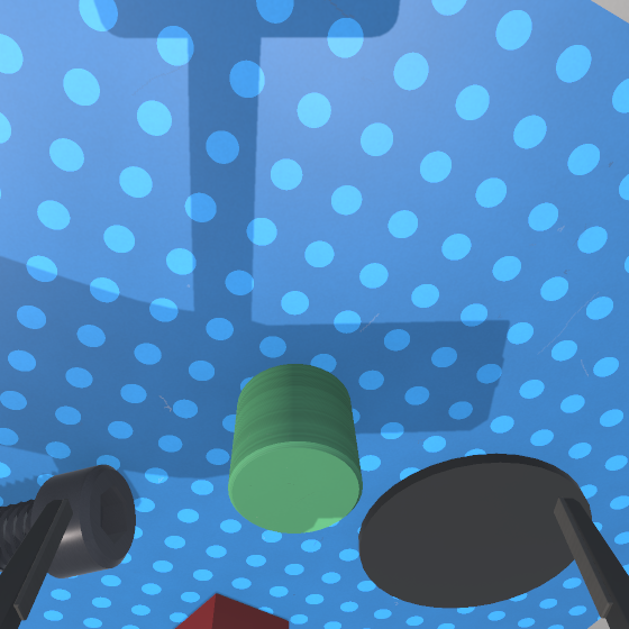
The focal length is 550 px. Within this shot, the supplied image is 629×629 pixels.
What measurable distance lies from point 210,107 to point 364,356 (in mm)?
80

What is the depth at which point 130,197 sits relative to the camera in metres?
0.133

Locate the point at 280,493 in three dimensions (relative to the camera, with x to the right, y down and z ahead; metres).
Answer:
(-0.009, 0.046, 0.142)

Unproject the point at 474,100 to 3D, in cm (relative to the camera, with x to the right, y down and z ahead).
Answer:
(3.6, -4.8, 12.4)

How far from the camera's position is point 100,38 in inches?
4.50

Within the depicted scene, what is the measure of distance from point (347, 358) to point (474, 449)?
0.059 meters

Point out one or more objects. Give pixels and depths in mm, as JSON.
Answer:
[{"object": "cylinder", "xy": [294, 450], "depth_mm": 134}, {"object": "coaster", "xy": [468, 531], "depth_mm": 201}]

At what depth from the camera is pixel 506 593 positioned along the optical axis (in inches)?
8.82

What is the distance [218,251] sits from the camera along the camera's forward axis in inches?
5.56

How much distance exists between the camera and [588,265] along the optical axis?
0.486 feet

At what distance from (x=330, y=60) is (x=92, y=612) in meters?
0.229

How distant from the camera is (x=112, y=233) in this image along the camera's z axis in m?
0.137

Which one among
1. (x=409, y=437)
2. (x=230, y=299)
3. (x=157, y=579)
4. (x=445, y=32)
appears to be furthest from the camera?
(x=157, y=579)

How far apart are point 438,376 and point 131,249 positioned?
95 millimetres

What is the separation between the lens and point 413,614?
23.7cm

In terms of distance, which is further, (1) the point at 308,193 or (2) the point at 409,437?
(2) the point at 409,437

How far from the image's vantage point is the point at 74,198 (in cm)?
13.2

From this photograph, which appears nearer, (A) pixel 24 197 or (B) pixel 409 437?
(A) pixel 24 197
